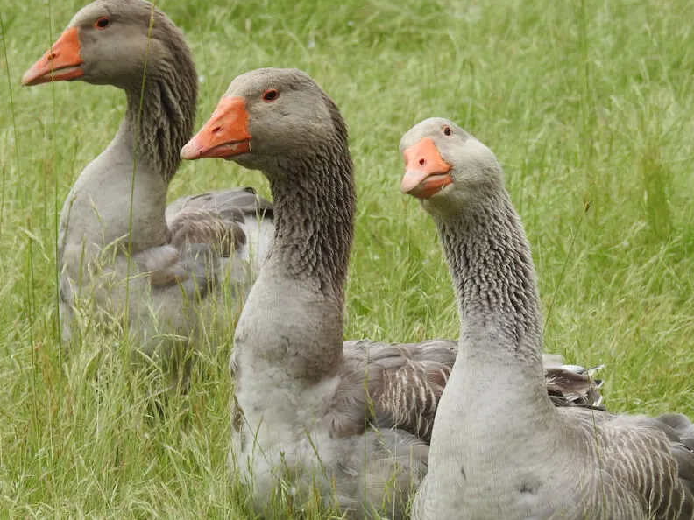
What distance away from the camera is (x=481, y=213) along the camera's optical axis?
25.3 feet

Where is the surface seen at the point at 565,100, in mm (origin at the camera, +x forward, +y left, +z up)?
(16183, -1565, 1144)

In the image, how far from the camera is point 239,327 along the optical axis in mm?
8999

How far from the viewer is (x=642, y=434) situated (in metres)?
8.25

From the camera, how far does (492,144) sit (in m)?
15.2

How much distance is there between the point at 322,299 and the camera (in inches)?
356

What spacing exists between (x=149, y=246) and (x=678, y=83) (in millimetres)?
6476

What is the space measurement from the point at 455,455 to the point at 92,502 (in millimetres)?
1863

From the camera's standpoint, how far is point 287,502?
27.8ft

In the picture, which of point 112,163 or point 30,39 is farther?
point 30,39

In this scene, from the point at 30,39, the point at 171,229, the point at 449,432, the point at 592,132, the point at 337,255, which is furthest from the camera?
the point at 30,39

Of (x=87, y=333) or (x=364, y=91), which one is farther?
(x=364, y=91)

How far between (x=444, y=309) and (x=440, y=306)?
0.19m

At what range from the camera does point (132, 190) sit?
969 centimetres

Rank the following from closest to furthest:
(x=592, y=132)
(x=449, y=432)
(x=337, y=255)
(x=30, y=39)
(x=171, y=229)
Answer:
1. (x=449, y=432)
2. (x=337, y=255)
3. (x=171, y=229)
4. (x=592, y=132)
5. (x=30, y=39)

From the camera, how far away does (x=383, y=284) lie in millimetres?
12014

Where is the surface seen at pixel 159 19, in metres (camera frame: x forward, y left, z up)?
(11.18, 0.93, 1.19)

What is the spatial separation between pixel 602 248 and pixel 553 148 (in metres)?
2.27

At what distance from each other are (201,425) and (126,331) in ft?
1.74

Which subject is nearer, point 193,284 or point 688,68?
point 193,284

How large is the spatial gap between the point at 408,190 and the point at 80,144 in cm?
822

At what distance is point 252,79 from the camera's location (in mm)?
8975

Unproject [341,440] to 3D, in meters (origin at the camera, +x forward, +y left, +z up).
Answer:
(8.56, 0.02, -0.68)
